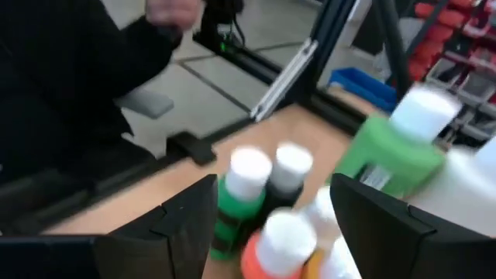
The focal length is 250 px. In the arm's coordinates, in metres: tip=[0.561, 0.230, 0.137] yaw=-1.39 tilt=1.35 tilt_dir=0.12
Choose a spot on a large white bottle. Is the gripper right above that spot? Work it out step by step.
Large white bottle: pixel (457, 197)
Going straight down, the gripper lands at: (246, 244)
Error right in the image ≈ 0.115 m
Error up in the image ≈ 0.022 m
Image right, in the arm's axes = (cos(yaw), sin(yaw)) = (cos(-1.39), sin(-1.39)) = (0.180, -0.984)
Image up, in the arm's axes = (-sin(yaw), cos(yaw)) = (0.984, 0.180)
Move = error right · image right + error up · image up = 0.115 · (0.180, -0.984) + 0.022 · (0.984, 0.180) = (0.042, -0.109) m
New position = tip + move = (0.561, 0.230) + (0.042, -0.109) = (0.603, 0.121) m
Distance to move = √(0.042² + (-0.109)²) = 0.117 m
Lined up (within 0.02 m)? 0.117 ≥ 0.02, so no
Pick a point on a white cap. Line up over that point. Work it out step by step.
White cap: pixel (250, 167)
Going straight down, the gripper lands at: (246, 244)
Error right in the image ≈ -0.003 m
Error up in the image ≈ 0.039 m
Image right, in the arm's axes = (cos(yaw), sin(yaw)) = (cos(-1.39), sin(-1.39)) = (0.180, -0.984)
Image up, in the arm's axes = (-sin(yaw), cos(yaw)) = (0.984, 0.180)
Move = error right · image right + error up · image up = -0.003 · (0.180, -0.984) + 0.039 · (0.984, 0.180) = (0.038, 0.010) m
New position = tip + move = (0.561, 0.230) + (0.038, 0.010) = (0.599, 0.240) m
Distance to move = √(0.038² + 0.010²) = 0.039 m
Lined up before the move (within 0.02 m)? 0.039 ≥ 0.02, so no
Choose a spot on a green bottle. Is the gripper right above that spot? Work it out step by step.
Green bottle: pixel (391, 159)
Going straight down, the gripper lands at: (246, 244)
Error right in the image ≈ 0.075 m
Error up in the image ≈ 0.036 m
Image right, in the arm's axes = (cos(yaw), sin(yaw)) = (cos(-1.39), sin(-1.39)) = (0.180, -0.984)
Image up, in the arm's axes = (-sin(yaw), cos(yaw)) = (0.984, 0.180)
Move = error right · image right + error up · image up = 0.075 · (0.180, -0.984) + 0.036 · (0.984, 0.180) = (0.049, -0.067) m
New position = tip + move = (0.561, 0.230) + (0.049, -0.067) = (0.610, 0.163) m
Distance to move = √(0.049² + (-0.067)²) = 0.083 m
Lined up (within 0.02 m)? 0.083 ≥ 0.02, so no
